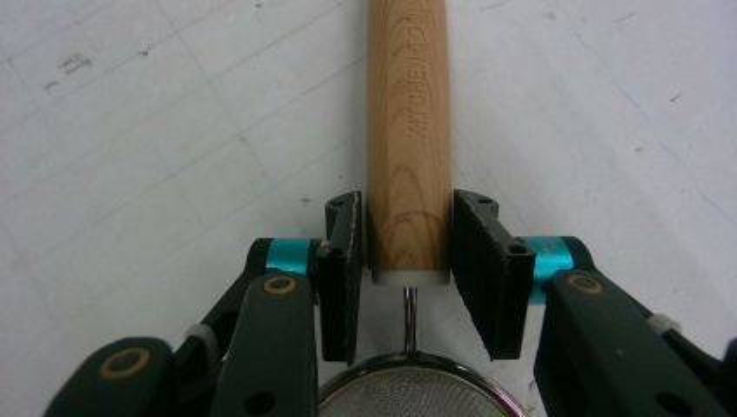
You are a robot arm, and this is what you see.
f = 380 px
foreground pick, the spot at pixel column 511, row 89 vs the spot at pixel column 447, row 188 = spot at pixel column 447, row 188
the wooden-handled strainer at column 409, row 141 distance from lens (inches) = 3.5
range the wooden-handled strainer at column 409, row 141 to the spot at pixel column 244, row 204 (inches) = 2.1
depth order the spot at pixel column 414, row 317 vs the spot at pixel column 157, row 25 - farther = spot at pixel column 157, row 25
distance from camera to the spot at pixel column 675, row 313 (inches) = 4.4
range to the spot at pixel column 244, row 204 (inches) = 4.3
